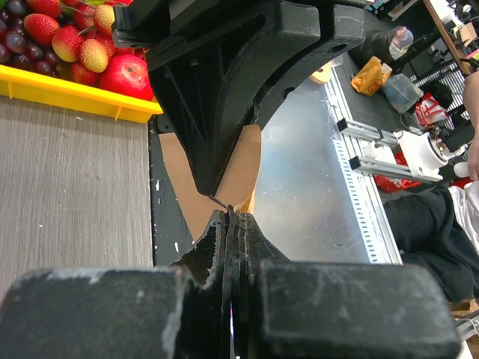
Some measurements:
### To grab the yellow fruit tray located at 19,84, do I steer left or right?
left

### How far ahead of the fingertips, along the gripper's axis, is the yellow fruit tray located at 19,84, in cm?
22.5

